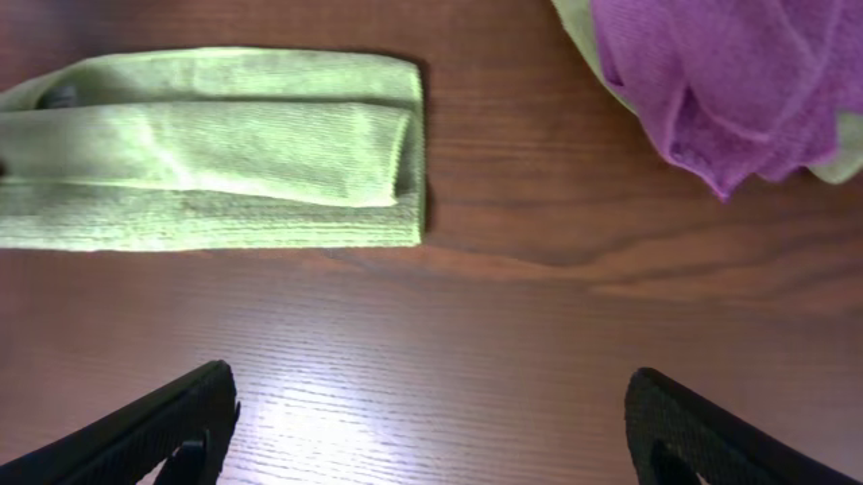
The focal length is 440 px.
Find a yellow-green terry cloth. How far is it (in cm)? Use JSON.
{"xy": [220, 147], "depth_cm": 26.5}
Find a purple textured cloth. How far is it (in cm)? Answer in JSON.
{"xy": [735, 72], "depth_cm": 17.6}
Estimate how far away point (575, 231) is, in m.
0.265
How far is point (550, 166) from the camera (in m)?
0.266
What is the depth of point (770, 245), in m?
0.252
